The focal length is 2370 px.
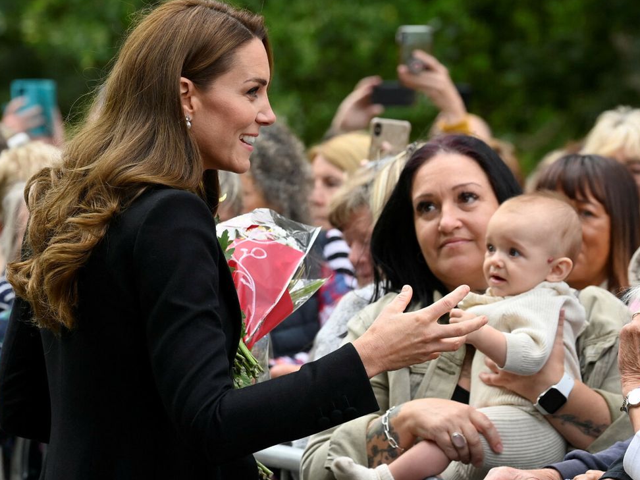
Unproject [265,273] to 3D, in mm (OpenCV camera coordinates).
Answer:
(-149, 91, 6412)

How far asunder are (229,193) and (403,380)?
3.55 m

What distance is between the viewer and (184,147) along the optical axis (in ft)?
18.5

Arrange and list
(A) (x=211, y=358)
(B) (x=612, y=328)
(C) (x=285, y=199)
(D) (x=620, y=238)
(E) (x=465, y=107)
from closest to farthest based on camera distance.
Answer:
(A) (x=211, y=358) → (B) (x=612, y=328) → (D) (x=620, y=238) → (C) (x=285, y=199) → (E) (x=465, y=107)

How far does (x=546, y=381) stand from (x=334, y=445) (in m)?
0.74

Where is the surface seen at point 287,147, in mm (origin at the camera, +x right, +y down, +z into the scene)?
(-169, -479, 12311)

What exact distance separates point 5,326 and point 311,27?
659 inches

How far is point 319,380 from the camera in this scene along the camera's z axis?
5249 mm

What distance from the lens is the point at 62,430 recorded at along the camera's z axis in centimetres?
559

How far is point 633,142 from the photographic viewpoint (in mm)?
12365

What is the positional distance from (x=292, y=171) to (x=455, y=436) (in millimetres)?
5616

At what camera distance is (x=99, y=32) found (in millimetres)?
26865

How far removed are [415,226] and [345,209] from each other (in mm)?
3067

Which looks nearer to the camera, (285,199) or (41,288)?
(41,288)

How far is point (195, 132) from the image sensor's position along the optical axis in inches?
228

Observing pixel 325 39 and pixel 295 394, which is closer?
pixel 295 394

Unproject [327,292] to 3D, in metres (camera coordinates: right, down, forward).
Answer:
(0.04, 0.25, 11.45)

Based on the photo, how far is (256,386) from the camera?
5.21 m

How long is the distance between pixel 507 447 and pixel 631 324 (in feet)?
3.70

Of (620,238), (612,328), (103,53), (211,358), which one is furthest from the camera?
(103,53)

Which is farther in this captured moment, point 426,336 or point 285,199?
point 285,199

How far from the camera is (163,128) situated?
5.61 metres

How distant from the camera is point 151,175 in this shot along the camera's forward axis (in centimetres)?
541
